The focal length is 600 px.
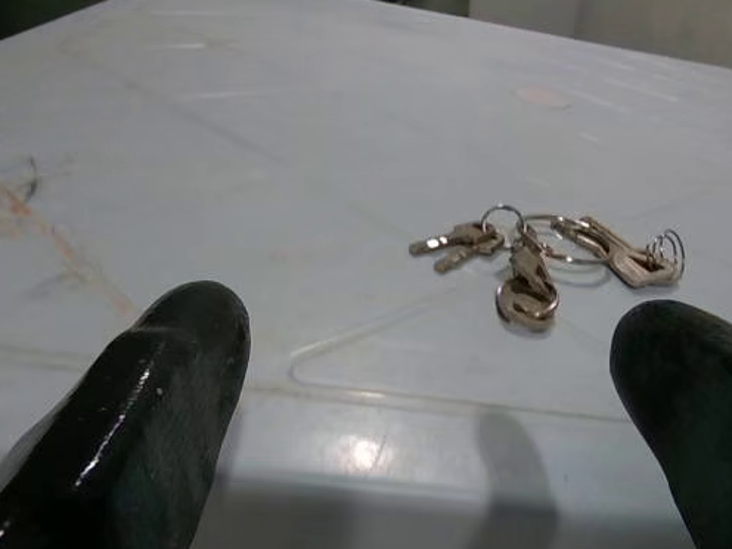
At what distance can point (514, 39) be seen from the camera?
73.0 centimetres

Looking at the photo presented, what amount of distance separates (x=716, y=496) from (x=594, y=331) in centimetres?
14.5

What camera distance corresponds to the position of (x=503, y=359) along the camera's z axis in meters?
0.20

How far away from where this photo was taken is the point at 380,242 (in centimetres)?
24.7

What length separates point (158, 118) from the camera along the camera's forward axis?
330 mm

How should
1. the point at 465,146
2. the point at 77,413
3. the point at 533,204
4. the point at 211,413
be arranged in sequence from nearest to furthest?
the point at 77,413 → the point at 211,413 → the point at 533,204 → the point at 465,146

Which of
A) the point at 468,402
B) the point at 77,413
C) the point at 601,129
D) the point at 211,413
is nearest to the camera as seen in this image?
the point at 77,413

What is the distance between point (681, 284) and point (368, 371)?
154 millimetres

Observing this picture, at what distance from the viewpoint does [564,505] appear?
0.15 metres

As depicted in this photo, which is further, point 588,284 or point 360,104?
point 360,104

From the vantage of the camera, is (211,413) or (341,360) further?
(341,360)

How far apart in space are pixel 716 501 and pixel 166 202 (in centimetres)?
22.5

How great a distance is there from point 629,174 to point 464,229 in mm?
165

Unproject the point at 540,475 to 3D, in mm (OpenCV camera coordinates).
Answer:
(46, 53, 157)

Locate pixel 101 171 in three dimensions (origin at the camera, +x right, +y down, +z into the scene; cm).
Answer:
(-11.5, -4.5, 26.7)

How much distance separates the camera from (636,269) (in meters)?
0.25

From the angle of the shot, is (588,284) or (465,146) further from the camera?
(465,146)

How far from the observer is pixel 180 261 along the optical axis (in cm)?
21.6

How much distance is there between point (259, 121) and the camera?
1.142 feet

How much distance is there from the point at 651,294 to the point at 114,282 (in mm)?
204

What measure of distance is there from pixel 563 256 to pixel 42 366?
0.19m

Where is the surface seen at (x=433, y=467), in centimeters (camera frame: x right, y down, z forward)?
(1.7, 5.0, 15.5)

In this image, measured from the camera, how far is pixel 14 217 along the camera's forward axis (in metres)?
0.23
